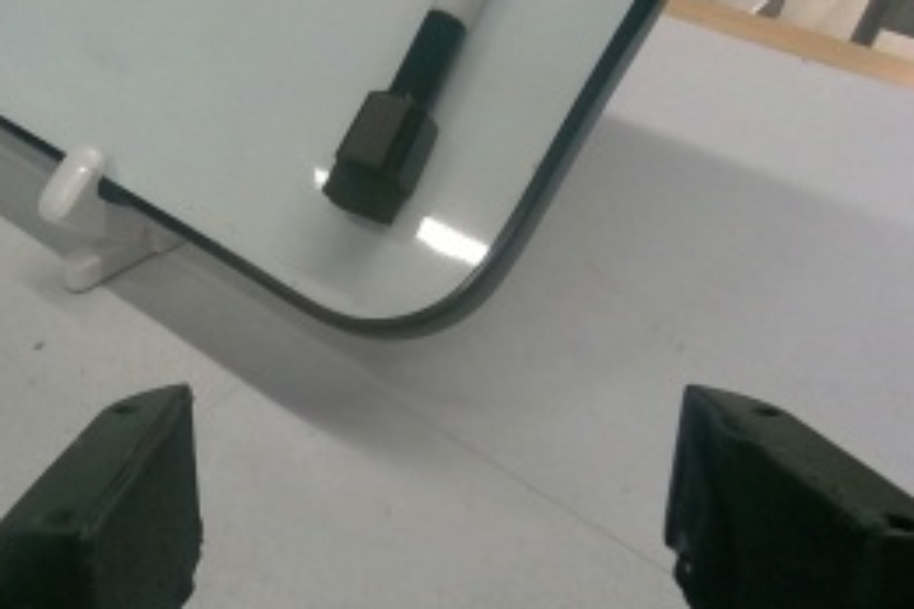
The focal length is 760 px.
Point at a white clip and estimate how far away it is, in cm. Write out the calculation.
Position in the image: (75, 211)
Edges: (70, 152), (124, 266)
Apparent size = sqrt((124 - 70)^2 + (266 - 152)^2) = 126 px
Actual size ≈ 3.5 cm
Distance = focal length * actual size / apparent size = 760 * 3.5 / 126 = 21.1 cm
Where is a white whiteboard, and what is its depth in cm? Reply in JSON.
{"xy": [201, 71], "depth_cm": 19.5}
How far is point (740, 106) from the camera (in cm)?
32.0
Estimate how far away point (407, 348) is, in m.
0.21
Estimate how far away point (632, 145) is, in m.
0.29
